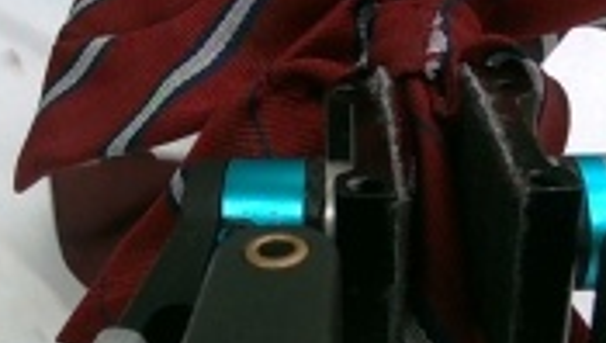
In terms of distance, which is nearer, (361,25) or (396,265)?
(396,265)

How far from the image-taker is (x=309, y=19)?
0.445 ft

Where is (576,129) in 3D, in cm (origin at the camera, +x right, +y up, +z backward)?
(10.3, 1.6, -27.6)

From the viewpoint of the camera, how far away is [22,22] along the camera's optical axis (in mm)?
341

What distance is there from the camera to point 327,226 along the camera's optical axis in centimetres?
8.1

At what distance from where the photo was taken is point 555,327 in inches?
3.16

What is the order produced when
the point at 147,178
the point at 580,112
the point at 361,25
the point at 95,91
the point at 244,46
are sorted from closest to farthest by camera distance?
the point at 361,25
the point at 244,46
the point at 95,91
the point at 147,178
the point at 580,112

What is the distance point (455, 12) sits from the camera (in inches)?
4.39

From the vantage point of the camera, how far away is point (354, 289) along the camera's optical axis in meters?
0.08

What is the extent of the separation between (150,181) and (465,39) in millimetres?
156

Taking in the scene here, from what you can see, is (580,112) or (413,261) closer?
(413,261)

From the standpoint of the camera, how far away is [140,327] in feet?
0.23

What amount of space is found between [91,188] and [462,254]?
0.564 feet

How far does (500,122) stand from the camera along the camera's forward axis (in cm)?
8.6

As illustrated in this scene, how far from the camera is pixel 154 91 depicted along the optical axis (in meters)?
0.16

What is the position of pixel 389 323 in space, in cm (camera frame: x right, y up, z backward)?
(0.9, -1.6, -8.2)

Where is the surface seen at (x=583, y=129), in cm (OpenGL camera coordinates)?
(10.5, 1.6, -27.6)

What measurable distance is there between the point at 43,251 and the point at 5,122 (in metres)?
0.07

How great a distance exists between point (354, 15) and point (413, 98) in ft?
0.09

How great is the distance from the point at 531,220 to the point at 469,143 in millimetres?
18

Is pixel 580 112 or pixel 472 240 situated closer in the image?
pixel 472 240

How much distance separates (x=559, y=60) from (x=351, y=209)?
9.90 inches

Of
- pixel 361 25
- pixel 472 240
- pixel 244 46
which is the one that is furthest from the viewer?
pixel 244 46
